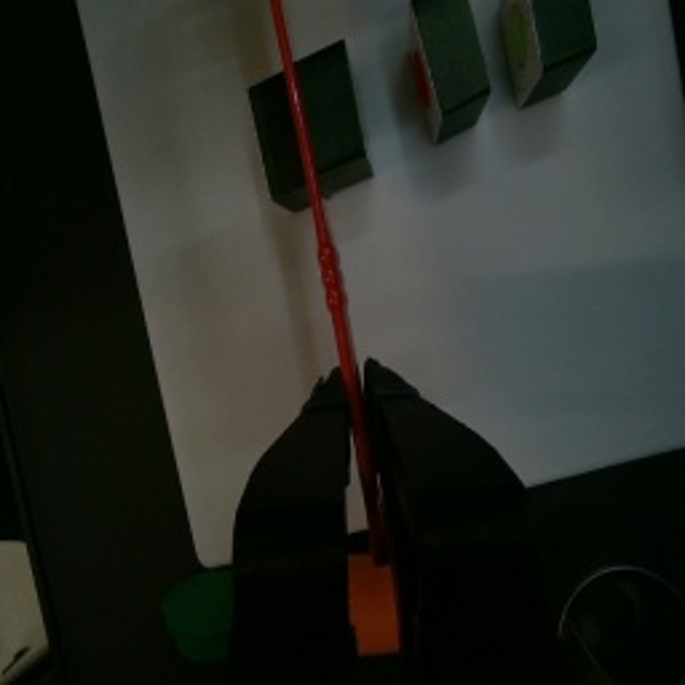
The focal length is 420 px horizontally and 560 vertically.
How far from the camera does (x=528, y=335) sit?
0.201m

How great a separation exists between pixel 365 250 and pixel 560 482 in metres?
0.129

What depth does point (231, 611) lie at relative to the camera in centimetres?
22.0

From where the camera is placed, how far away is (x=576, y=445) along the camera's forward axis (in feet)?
0.659

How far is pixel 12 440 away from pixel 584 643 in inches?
12.95

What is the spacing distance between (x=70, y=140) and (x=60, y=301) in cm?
6.8

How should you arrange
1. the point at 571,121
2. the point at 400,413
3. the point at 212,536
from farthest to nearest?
1. the point at 212,536
2. the point at 571,121
3. the point at 400,413

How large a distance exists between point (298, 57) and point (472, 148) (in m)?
0.093

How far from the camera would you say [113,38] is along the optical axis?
221 mm

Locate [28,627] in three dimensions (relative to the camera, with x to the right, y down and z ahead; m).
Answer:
(-0.199, 0.133, 0.260)

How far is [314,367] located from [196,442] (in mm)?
74

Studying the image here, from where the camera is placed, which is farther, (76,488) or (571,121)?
(76,488)

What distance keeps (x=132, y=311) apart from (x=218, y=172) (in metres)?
0.076

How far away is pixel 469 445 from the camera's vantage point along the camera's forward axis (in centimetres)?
8.8

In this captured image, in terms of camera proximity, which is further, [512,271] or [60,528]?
[60,528]

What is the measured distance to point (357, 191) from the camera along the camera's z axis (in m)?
0.209

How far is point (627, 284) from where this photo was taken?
193 millimetres

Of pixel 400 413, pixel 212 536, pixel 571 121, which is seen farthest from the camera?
pixel 212 536

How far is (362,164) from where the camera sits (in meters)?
0.182

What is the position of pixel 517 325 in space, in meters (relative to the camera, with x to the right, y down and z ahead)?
(0.083, -0.007, 0.201)

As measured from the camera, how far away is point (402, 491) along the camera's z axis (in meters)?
0.087

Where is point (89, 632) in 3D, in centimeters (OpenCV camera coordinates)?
(-15.5, 13.1, 25.1)

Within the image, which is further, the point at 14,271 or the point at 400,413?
the point at 14,271
